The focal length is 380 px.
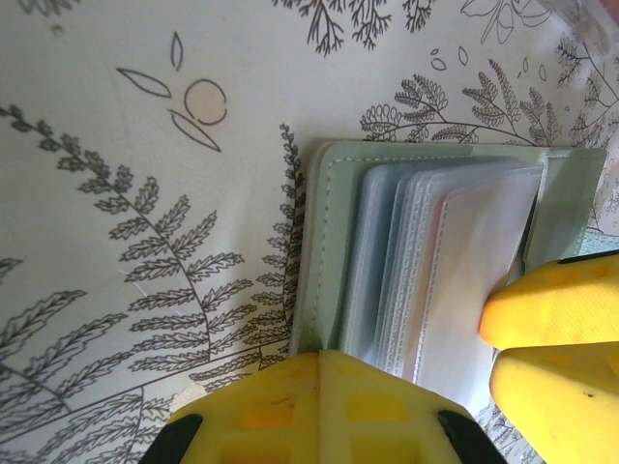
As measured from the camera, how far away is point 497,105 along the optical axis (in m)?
0.115

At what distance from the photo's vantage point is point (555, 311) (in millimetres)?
119

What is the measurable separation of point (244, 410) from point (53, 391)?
0.103ft

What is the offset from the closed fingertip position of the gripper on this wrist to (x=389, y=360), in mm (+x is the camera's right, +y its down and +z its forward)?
(18, -2, 3)

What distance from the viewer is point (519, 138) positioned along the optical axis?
130 mm

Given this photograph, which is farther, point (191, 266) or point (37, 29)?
point (191, 266)

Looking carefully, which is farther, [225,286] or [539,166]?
[539,166]

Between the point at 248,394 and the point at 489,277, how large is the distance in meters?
0.089

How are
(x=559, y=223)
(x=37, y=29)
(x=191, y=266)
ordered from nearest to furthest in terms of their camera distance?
(x=37, y=29) → (x=191, y=266) → (x=559, y=223)

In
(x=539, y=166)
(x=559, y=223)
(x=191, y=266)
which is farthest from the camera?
(x=559, y=223)

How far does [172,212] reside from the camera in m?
0.064

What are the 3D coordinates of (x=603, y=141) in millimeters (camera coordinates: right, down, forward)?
(140, -44, 180)

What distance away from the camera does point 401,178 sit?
86mm

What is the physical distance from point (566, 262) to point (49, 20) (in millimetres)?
159

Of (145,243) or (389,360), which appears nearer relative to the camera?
(145,243)

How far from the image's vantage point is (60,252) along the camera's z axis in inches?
2.19

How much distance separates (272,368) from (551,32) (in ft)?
0.444

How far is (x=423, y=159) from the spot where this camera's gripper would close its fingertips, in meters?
0.059

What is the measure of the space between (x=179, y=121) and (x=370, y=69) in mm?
43

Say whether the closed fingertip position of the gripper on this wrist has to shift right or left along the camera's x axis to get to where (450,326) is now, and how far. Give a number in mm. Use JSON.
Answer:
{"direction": "right", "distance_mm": 40}

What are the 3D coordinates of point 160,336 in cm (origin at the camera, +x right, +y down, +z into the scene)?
(-2.8, 1.9, 6.9)

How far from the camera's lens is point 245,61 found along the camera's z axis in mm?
64

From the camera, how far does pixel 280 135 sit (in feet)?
0.238

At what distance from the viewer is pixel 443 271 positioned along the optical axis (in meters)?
0.100

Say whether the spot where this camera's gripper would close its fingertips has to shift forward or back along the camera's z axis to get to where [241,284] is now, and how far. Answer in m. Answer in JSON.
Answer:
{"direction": "back", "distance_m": 0.017}

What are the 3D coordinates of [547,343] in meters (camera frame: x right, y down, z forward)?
(0.077, 0.036, 0.122)

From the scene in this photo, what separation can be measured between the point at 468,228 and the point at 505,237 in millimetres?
30
